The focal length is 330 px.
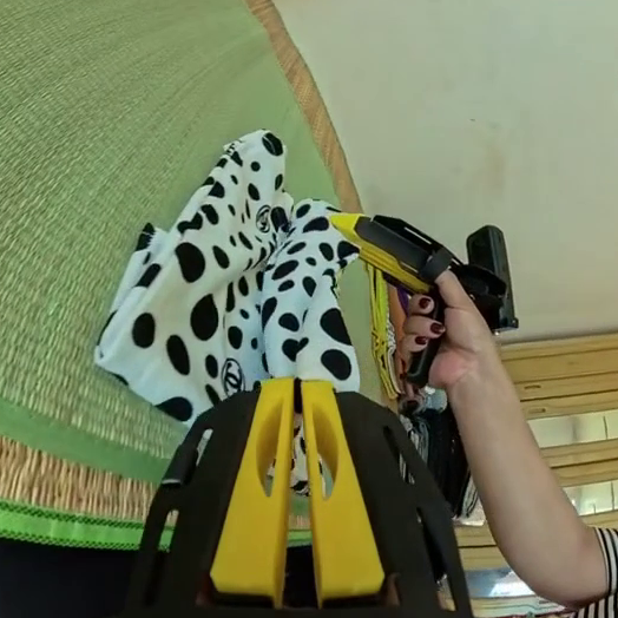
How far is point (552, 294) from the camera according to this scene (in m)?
1.349

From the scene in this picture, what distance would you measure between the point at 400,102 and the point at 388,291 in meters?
0.549

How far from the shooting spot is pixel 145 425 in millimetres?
161

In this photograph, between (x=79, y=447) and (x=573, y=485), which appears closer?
(x=79, y=447)

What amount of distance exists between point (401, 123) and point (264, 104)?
56.5 centimetres

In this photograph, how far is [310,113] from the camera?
71.6 cm

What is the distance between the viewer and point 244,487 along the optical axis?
2.86 inches

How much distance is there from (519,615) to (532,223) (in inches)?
65.03

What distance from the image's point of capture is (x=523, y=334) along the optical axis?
5.333ft

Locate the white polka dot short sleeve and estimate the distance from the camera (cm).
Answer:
[223, 314], 23.1 cm

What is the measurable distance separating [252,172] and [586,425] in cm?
186.5

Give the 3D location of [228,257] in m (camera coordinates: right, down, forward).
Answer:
(-0.059, -0.039, 0.246)

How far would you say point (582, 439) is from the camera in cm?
125.0

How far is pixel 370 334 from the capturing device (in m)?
0.891

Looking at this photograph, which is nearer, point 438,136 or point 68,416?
point 68,416

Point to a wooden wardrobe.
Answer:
(599, 431)

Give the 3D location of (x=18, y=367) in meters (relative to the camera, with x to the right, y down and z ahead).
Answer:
(-0.122, 0.016, 0.107)

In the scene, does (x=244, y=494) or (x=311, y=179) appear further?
(x=311, y=179)

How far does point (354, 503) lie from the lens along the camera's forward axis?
70mm
